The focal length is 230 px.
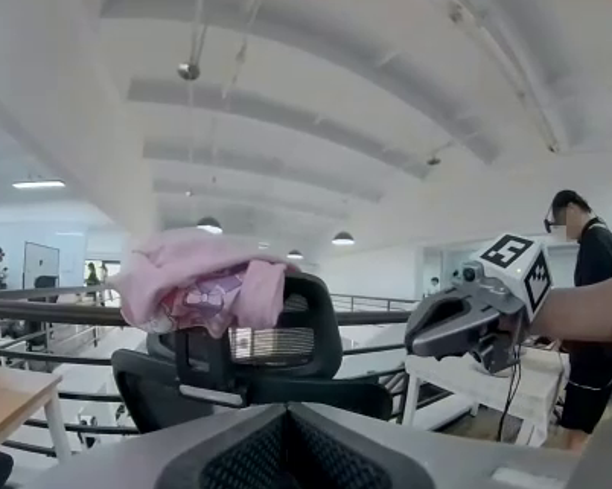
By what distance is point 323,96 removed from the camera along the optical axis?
3223 mm

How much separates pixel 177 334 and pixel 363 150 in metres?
4.58

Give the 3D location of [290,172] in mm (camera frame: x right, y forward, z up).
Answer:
(-336, 5032, 1572)

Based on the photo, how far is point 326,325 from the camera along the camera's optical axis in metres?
0.33

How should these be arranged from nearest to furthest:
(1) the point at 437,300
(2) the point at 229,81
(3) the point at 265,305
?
1. (3) the point at 265,305
2. (1) the point at 437,300
3. (2) the point at 229,81

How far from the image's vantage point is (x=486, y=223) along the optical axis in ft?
13.48

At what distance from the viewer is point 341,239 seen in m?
5.46

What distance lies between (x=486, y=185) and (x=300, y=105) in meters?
3.82

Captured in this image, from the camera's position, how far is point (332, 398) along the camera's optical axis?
0.28m

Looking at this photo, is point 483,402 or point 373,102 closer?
point 483,402

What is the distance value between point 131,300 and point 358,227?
6827 millimetres

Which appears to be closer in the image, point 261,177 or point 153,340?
point 153,340

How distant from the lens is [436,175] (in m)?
4.94

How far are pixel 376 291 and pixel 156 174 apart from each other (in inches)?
243.02

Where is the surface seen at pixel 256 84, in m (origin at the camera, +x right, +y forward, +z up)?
(-0.652, 2.985, 2.286)

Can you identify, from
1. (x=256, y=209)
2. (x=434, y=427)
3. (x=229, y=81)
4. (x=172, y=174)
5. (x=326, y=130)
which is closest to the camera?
(x=434, y=427)

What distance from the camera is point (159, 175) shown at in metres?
4.69

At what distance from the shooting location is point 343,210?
6.74 metres

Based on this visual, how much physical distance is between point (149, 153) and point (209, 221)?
6.233ft

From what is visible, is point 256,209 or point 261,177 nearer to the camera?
point 261,177

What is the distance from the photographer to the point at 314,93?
10.426 feet

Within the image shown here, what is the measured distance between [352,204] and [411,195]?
1587mm

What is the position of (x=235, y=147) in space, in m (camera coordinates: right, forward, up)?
(-1.325, 4.264, 1.910)
